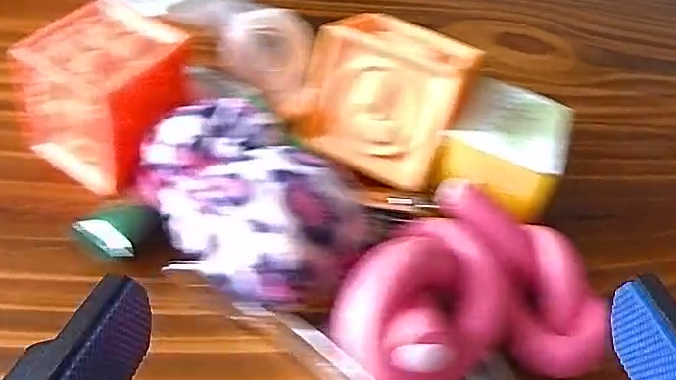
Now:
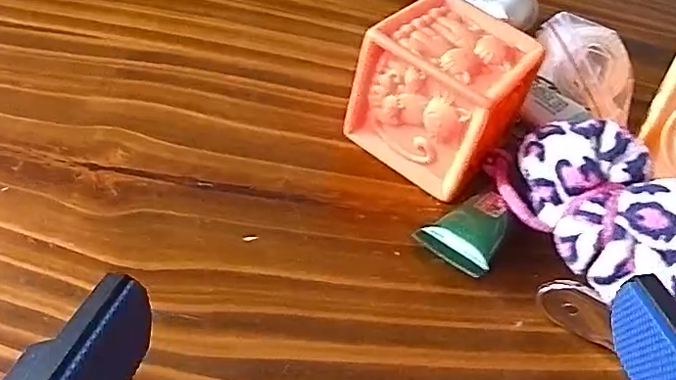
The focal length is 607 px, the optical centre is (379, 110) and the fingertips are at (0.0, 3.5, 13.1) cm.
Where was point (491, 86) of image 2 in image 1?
[114, 81]
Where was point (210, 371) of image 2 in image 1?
out of view
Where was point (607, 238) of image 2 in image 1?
[198, 213]
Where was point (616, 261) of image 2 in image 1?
[207, 236]
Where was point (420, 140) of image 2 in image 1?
[78, 141]
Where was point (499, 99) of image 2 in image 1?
[125, 92]
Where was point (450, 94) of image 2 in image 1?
[82, 94]
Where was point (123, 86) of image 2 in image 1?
out of view
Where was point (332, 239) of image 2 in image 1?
[5, 239]
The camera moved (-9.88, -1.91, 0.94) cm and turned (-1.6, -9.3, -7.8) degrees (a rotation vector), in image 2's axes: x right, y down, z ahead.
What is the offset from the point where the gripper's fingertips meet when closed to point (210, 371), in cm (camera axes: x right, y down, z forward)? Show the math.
Match in image 1: out of view, so can't triangulate
Depth by eye ≈ 16.4 cm
Right of the camera ≈ -5.0 cm
Down from the camera ≈ 7.8 cm
From the fingertips = (right, down, depth) − fingertips = (-5.0, 7.8, 16.4) − (0.0, 3.5, 13.1) = (-5.0, 4.3, 3.3) cm
If I closed now, would that point be between the fingertips? no
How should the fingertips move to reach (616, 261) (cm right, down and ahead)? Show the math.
Match in image 1: (207, 236)
Lens distortion: too large to triangulate
Depth by eye ≈ 16.8 cm
Right of the camera ≈ 7.1 cm
Down from the camera ≈ 4.6 cm
From the fingertips = (right, down, depth) − fingertips = (7.1, 4.6, 16.8) − (0.0, 3.5, 13.1) = (7.1, 1.1, 3.7) cm
If I closed now, would that point be between the fingertips? no
